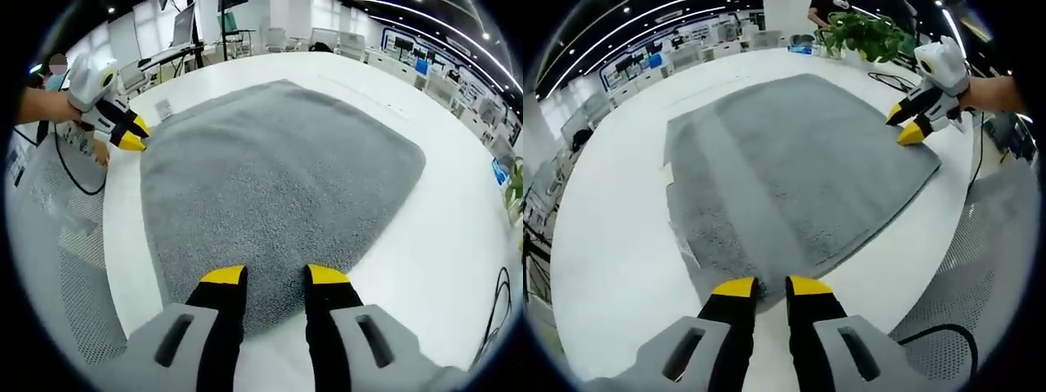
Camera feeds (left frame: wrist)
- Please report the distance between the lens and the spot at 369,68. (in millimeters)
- 596 millimeters.
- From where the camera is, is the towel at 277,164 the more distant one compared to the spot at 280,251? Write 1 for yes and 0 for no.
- 1
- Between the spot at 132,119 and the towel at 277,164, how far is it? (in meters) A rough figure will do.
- 0.27 meters.
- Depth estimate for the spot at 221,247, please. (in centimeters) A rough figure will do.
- 14 centimeters.
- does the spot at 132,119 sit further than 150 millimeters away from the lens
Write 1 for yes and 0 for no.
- 1
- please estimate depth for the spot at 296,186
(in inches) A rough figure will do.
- 7 inches.
